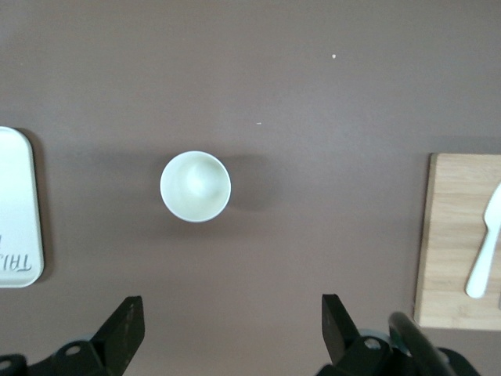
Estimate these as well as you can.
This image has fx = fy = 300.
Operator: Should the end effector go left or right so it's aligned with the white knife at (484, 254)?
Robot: Right.
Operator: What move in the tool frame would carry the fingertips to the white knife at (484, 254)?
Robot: Right 31.4cm, then down 5.2cm, then forward 21.9cm.
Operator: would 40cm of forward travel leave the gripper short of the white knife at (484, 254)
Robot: no
